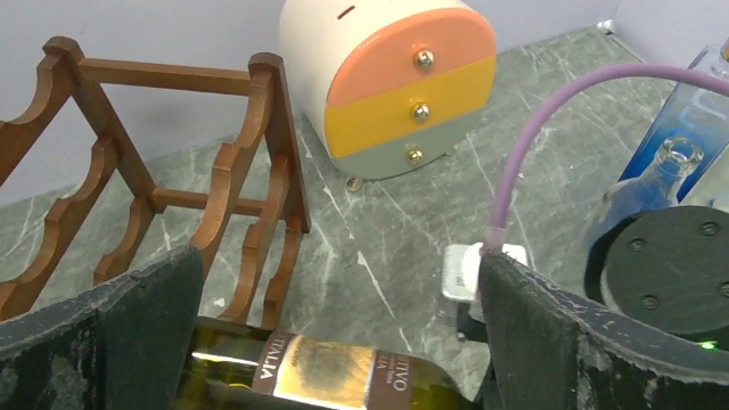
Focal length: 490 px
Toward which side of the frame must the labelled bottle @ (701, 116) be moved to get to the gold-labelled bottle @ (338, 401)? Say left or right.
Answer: left
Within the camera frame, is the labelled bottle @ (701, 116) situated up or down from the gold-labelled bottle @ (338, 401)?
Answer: up
